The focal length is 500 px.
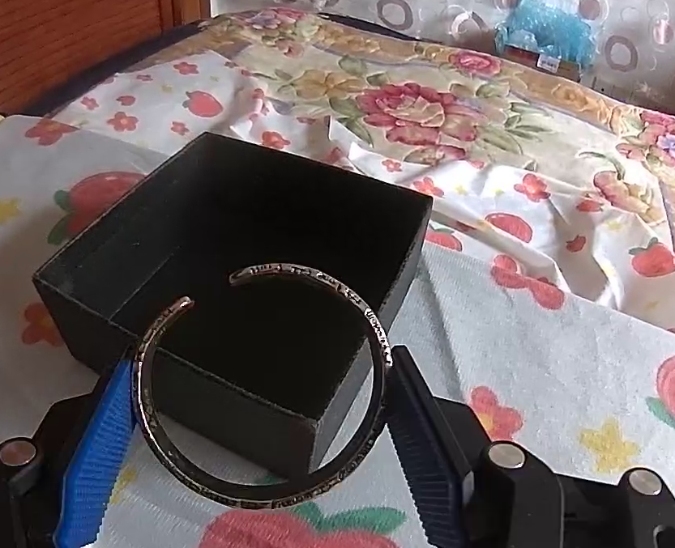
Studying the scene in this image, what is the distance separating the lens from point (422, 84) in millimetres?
1100

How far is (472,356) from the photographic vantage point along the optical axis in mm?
235

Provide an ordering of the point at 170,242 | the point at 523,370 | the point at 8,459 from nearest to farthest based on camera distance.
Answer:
the point at 8,459
the point at 523,370
the point at 170,242

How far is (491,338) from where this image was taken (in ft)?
0.798

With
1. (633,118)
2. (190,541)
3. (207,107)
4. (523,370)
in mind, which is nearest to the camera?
(190,541)

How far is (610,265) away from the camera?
635 mm

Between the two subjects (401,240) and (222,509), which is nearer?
(222,509)

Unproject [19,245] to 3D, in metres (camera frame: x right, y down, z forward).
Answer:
(-0.193, -0.015, 0.261)

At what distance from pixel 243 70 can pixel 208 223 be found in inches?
33.66

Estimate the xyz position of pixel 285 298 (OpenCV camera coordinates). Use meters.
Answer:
(-0.024, 0.012, 0.235)

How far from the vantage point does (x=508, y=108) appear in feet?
3.430

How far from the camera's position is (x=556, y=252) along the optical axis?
27.47 inches

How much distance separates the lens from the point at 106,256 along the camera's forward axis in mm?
211

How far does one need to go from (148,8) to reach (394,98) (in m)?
0.681

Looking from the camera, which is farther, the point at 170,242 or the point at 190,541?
the point at 170,242

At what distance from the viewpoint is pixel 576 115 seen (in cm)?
104.6

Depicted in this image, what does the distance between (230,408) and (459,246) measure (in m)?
0.560

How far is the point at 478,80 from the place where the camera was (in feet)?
3.692

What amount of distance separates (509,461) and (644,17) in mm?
2021

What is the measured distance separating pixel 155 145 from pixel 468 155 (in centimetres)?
56.3

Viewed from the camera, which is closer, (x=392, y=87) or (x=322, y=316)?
(x=322, y=316)

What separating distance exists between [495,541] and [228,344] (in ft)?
0.553

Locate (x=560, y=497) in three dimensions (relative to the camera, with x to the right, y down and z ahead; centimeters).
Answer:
(3.7, 3.7, 7.0)
